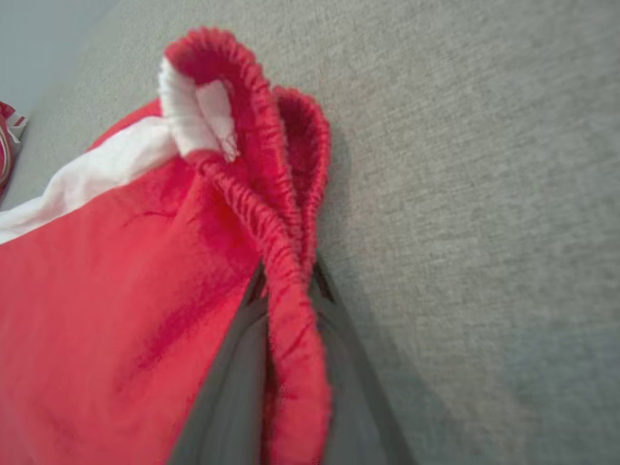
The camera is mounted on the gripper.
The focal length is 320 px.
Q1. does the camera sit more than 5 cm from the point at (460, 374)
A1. Yes.

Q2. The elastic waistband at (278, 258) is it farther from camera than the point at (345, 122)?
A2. No.

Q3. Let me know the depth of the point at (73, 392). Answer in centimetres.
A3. Close to 12.9 cm.

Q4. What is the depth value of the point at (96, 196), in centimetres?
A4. Maybe 13.5 cm.

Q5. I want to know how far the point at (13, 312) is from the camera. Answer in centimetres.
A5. Close to 17.1 cm.

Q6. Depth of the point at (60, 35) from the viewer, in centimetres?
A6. The depth is 59.3 cm.

